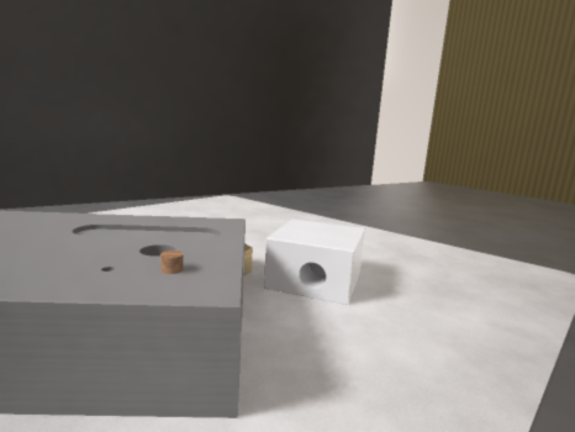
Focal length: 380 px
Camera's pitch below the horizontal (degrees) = 13
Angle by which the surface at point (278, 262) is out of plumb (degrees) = 0
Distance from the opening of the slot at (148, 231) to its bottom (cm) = 0.3
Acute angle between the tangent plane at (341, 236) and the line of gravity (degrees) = 90
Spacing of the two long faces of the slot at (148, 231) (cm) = 2.6
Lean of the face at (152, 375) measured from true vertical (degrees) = 0
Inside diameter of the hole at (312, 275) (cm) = 1.9
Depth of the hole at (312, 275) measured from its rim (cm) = 2.8
